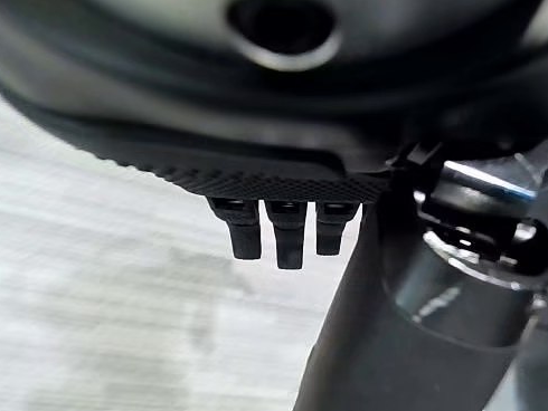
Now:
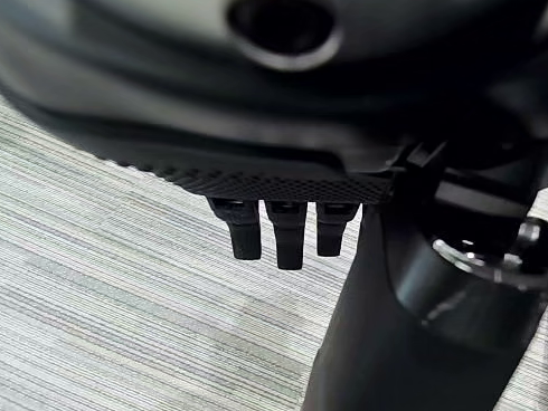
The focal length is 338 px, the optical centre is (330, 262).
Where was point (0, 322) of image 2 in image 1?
out of view
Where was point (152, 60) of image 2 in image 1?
on the gripper
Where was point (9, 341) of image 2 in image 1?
out of view
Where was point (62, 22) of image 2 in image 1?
on the gripper
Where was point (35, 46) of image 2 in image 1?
on the gripper
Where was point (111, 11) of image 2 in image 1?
on the gripper
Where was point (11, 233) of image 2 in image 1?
out of view
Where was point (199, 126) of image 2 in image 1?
on the gripper
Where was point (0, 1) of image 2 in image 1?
on the gripper
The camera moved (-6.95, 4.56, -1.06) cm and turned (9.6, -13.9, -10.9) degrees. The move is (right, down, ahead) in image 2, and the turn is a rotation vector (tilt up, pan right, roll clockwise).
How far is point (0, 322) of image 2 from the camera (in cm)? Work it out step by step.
Same point in image 1: out of view, so can't triangulate
Depth by eye ≈ 54.6 cm
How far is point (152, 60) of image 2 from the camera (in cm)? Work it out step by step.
Same point in image 1: it moves with the camera, so can't triangulate
Depth by eye ≈ 4.8 cm
